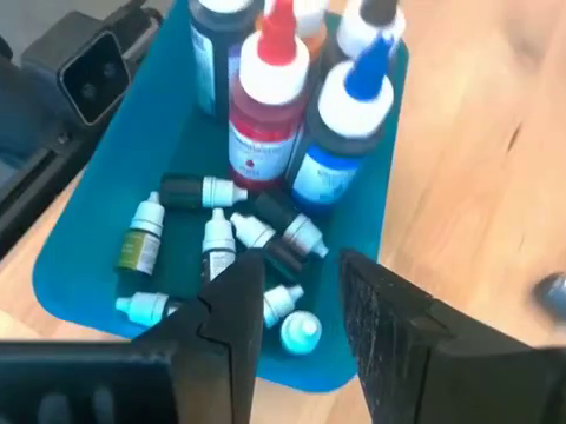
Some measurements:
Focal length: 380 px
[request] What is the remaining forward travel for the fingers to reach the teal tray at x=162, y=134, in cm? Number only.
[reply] 12.0
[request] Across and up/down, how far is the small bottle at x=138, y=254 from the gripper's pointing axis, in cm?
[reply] 7.3 to the left / 3.4 down
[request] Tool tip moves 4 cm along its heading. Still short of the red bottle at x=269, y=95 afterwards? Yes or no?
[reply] Yes
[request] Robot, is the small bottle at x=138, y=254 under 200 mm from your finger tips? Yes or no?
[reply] Yes
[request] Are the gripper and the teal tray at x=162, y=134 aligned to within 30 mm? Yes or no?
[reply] No
